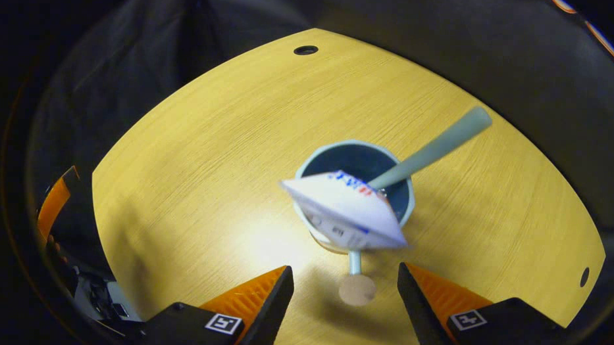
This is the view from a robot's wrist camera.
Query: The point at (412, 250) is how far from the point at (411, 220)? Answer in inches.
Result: around 1.6 inches
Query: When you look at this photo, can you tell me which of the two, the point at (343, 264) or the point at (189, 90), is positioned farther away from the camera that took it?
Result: the point at (189, 90)
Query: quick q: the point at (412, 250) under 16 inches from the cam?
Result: yes
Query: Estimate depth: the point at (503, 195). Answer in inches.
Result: around 7.8 inches
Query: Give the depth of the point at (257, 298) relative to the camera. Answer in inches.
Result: around 3.9 inches
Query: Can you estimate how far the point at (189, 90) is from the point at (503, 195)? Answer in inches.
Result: around 25.3 inches
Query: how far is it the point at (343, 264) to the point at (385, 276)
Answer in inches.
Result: around 1.9 inches
